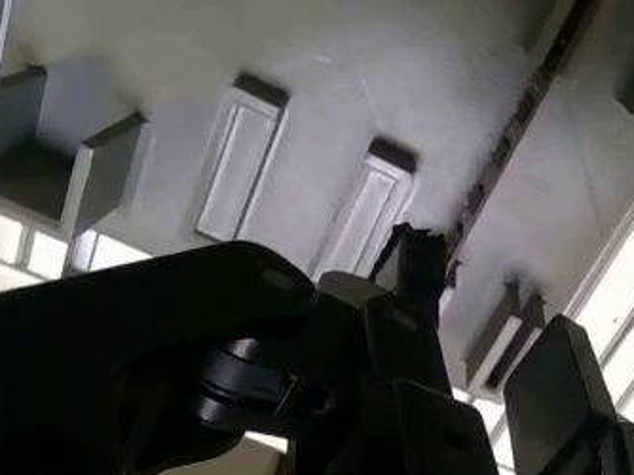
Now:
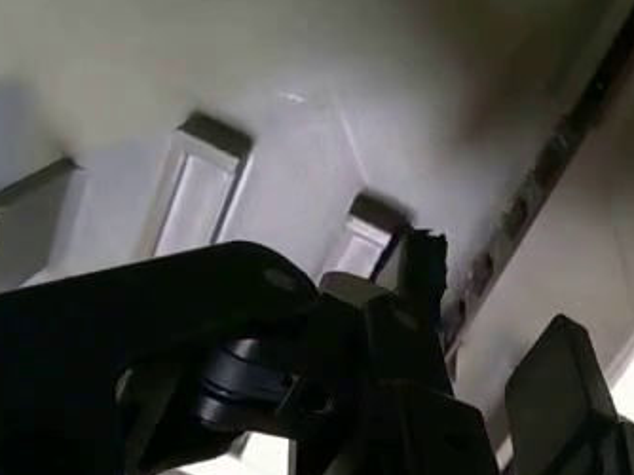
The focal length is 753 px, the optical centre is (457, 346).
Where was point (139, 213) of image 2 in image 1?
[199, 155]
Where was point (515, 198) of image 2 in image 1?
[500, 137]
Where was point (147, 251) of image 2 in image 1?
[203, 188]
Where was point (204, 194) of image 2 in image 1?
[251, 138]
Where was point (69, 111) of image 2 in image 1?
[141, 73]
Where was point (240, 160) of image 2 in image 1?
[279, 110]
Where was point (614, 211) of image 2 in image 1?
[581, 148]
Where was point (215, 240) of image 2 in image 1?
[258, 178]
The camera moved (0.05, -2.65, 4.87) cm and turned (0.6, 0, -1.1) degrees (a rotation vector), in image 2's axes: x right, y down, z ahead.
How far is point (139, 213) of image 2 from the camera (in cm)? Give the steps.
In image 1: (199, 155)
Lens distortion: small
With the camera's turn undone = (199, 155) rotated by (-0.6, 0, 1.1) degrees = (203, 158)
Shift in x = 203 − 139 = 64 px
Pixels from centre = 203 − 457 = -254 px
Depth = (focal length × move right − pixels from centre × move ahead) / shift = (753 × 0.05 − (-254) × 4.87) / 64 = (37.65 − (-1236.98)) / 64 = 1274.63 / 64 = 19.9 cm
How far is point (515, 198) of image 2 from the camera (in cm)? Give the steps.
In image 1: (500, 137)
Lens distortion: small
With the camera's turn undone = (500, 137) rotated by (-0.6, 0, 1.1) degrees = (504, 146)
Shift in y = 146 − 198 = -52 px
Pixels from centre = 146 − 346 = -200 px
Depth = (focal length × move down − pixels from centre × move ahead) / shift = (753 × (-2.65) − (-200) × 4.87) / (-52) = (-1995.45 − (-974)) / (-52) = -1021.45 / (-52) = 19.6 cm
